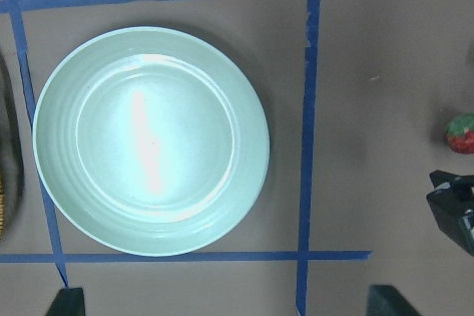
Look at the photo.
Q1. Let's figure out how wide the pale mint plate is. Measure in centimeters.
A1. 19.6 centimeters.

Q2. How far does the pale mint plate lie from the point of view of this shot, in centimeters?
A2. 40.0 centimeters.

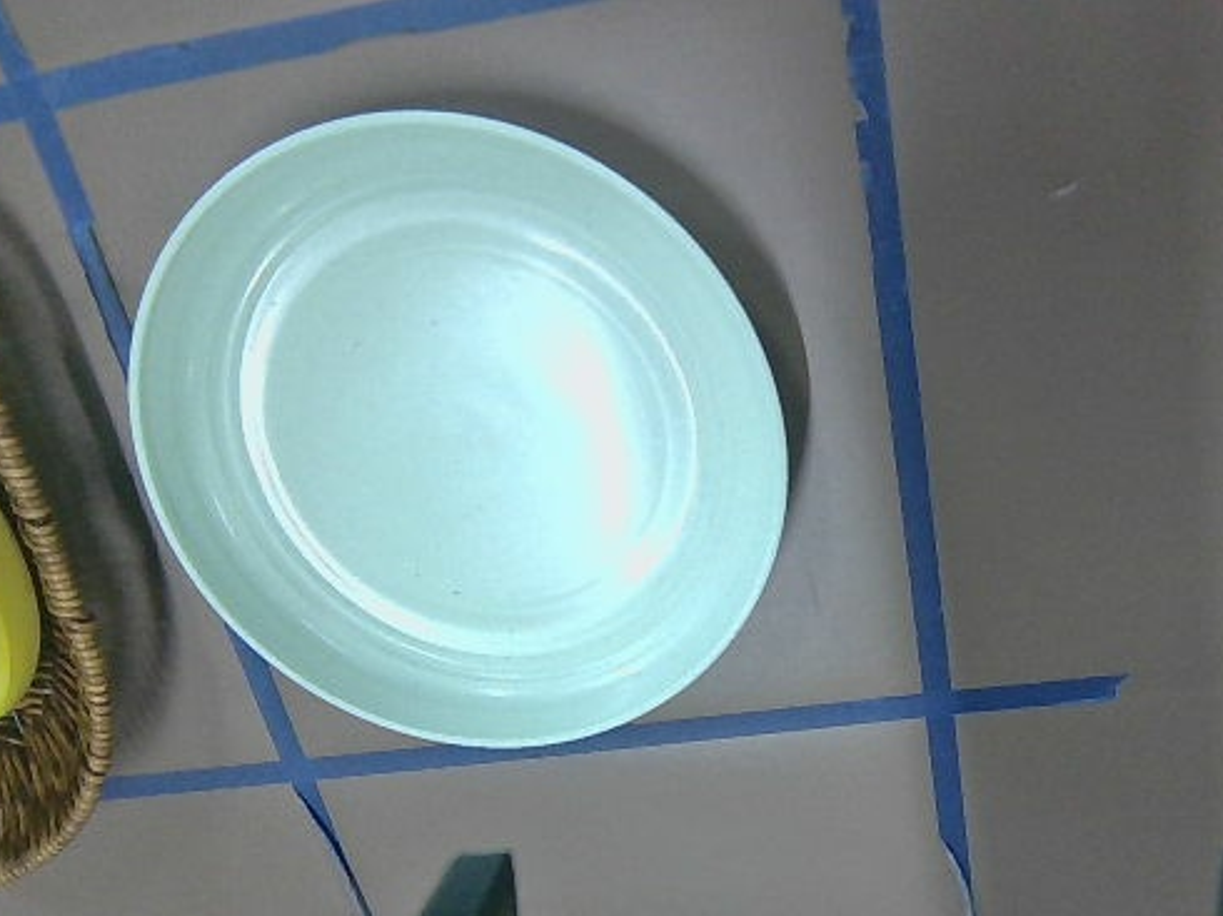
Q3. How far does the pale mint plate lie from the point of view of this shot, in centimeters?
A3. 36.0 centimeters.

